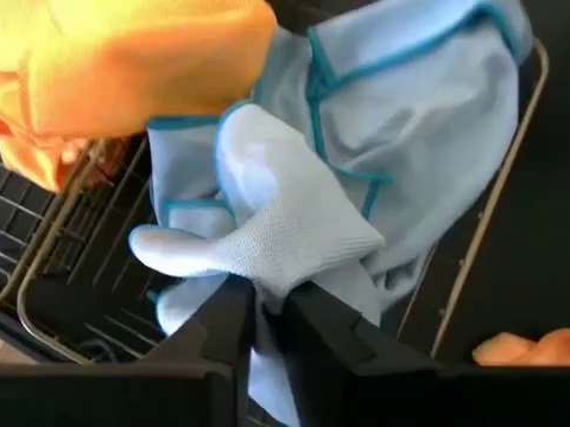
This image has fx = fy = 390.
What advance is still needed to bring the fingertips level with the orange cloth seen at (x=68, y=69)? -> roughly 13.5cm
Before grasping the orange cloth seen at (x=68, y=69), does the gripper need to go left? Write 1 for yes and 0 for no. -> 1
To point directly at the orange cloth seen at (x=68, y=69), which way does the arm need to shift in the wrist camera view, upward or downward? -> up
